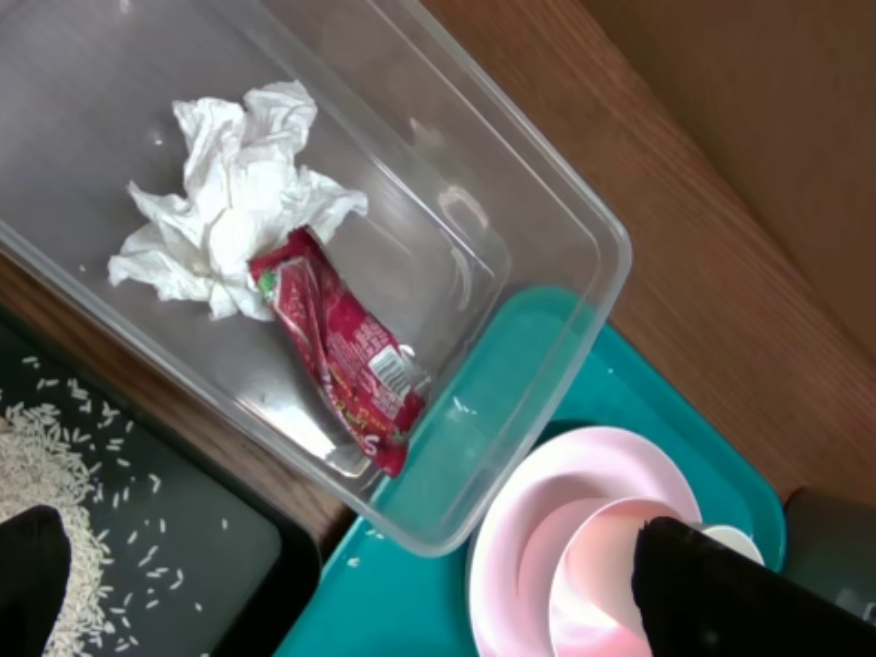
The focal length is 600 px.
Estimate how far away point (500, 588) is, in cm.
35.5
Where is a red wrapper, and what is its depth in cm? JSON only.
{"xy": [358, 365], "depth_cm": 31.7}
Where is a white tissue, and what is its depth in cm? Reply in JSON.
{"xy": [252, 199], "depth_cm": 27.6}
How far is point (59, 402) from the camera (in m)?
0.289
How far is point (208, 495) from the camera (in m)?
0.312
